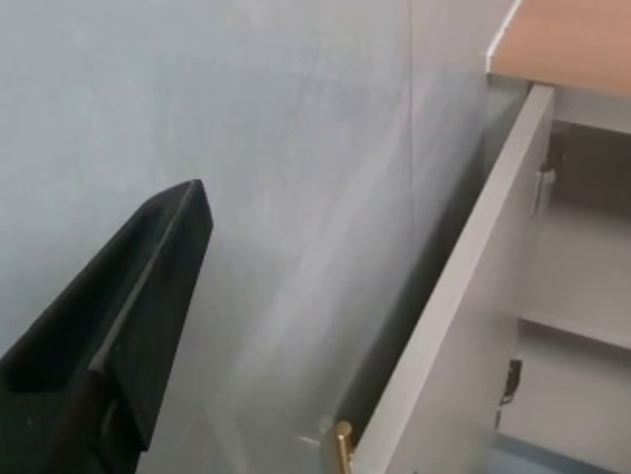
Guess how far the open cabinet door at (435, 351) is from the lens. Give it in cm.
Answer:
30.2 centimetres
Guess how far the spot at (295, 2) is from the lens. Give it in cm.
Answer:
20.9 centimetres
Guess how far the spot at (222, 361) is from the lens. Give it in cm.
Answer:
23.6 centimetres
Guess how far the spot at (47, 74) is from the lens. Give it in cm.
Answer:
13.2 centimetres
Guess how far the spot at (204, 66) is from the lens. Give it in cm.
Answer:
17.6 centimetres
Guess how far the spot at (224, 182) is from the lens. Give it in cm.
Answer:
20.1 centimetres
